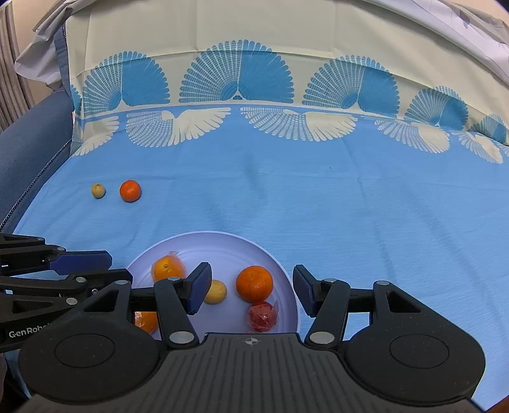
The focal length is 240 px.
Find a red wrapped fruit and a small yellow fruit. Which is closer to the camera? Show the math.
Red wrapped fruit: at (262, 317), depth ≈ 20.3 cm
Small yellow fruit: at (216, 291), depth ≈ 23.0 cm
Depths: 20.3 < 23.0
Closer: red wrapped fruit
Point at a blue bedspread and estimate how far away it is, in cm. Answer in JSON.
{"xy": [318, 197], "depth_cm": 34.1}
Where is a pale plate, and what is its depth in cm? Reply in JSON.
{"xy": [229, 254], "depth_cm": 27.2}
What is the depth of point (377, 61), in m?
0.448
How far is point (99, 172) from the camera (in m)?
0.417
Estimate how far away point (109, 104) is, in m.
0.505
